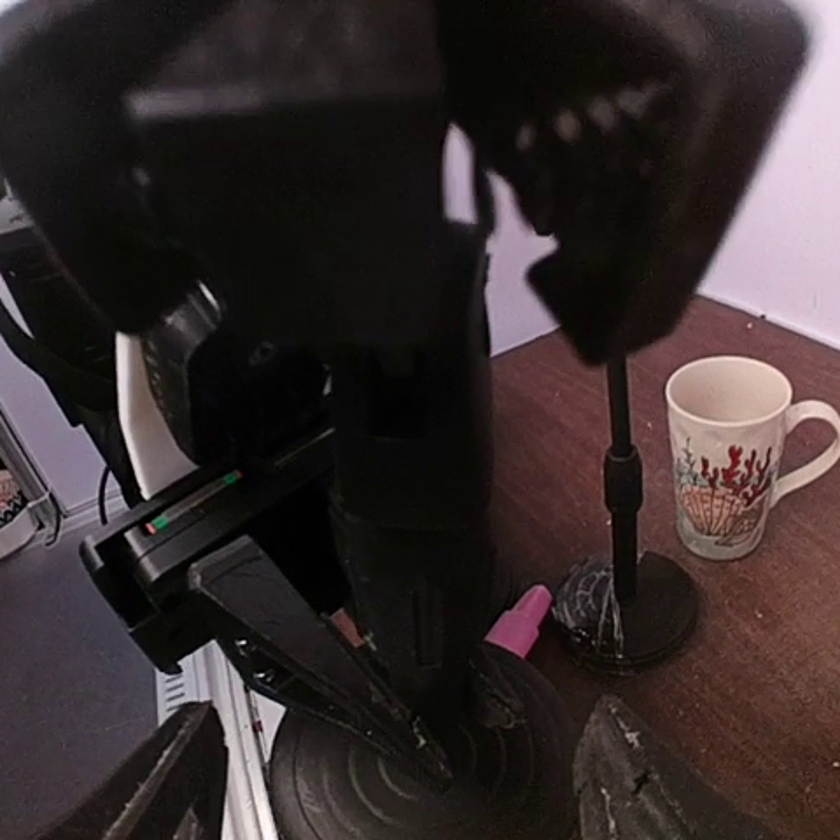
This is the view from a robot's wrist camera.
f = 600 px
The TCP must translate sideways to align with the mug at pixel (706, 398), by 9 inches to the right.
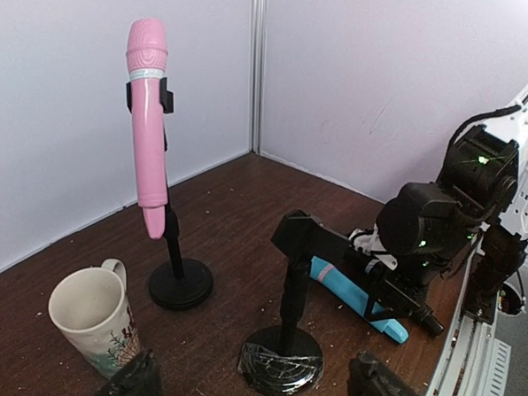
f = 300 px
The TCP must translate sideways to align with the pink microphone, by 4 inches to the left.
